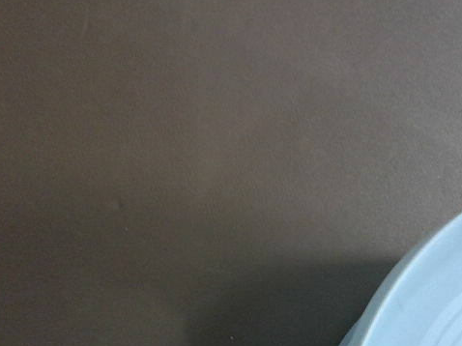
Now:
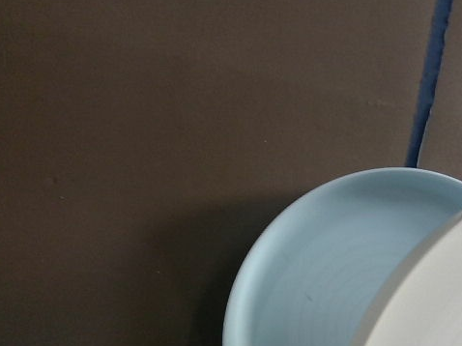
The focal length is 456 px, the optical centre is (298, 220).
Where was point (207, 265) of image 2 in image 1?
[297, 332]
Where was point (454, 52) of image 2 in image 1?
out of view
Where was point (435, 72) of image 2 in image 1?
out of view
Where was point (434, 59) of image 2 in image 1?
out of view
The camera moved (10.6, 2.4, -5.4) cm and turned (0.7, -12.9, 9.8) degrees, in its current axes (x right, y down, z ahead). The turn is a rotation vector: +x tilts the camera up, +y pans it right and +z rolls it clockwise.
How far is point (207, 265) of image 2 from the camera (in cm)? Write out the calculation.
Same point in image 1: (297, 332)
Lens distortion: small
With the camera's turn undone = (297, 332) rotated by (-0.7, 12.9, -9.8) degrees = (422, 331)
Parallax in x = 422 - 207 = 215 px
Pixels from centre = 422 - 298 = 124 px
Depth = (focal length * move right - pixels from centre * move ahead) / parallax = (456 * 10.6 - 124 * (-5.4)) / 215 = (4833.6 - (-669.6)) / 215 = 5503.2 / 215 = 25.6 cm
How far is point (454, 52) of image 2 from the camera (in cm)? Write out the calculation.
Same point in image 1: out of view, so can't triangulate
Depth by eye: about 26.2 cm
